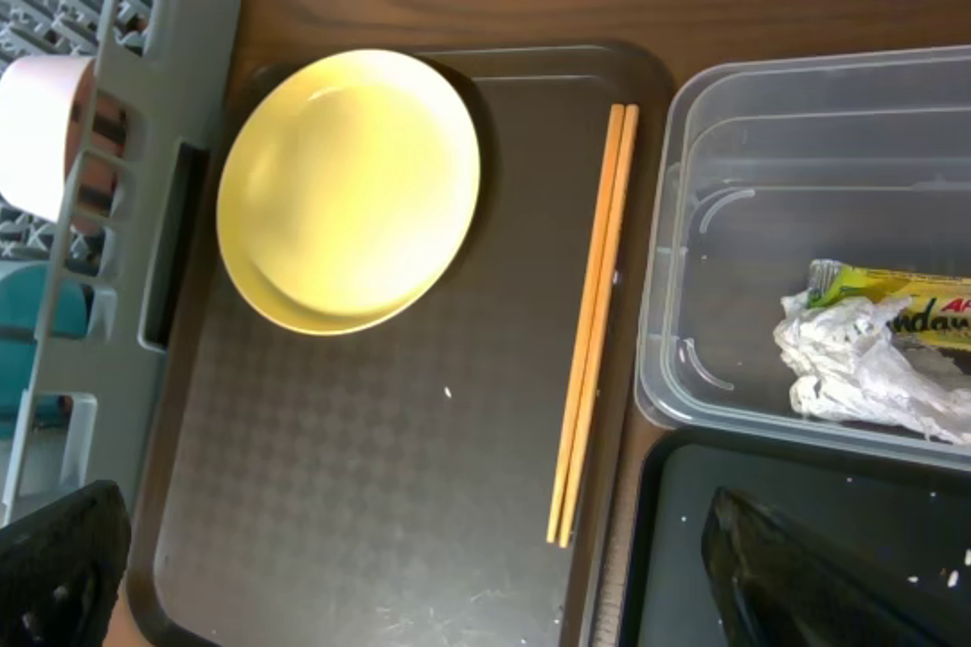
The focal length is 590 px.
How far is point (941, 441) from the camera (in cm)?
23.7
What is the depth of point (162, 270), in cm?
40.8
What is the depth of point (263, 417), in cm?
38.1
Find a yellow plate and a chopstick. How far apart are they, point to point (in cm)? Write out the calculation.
Yellow plate: pixel (347, 194), depth ≈ 38.2 cm
Chopstick: pixel (619, 178), depth ≈ 31.4 cm
Gap across the image ≈ 15.3 cm
Depth gap = 38.2 - 31.4 = 6.8 cm
Straight-line distance = √(gap across the image² + depth gap²) = √(15.3² + 6.8²) = 16.7 cm
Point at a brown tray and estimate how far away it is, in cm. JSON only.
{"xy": [344, 502], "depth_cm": 35.0}
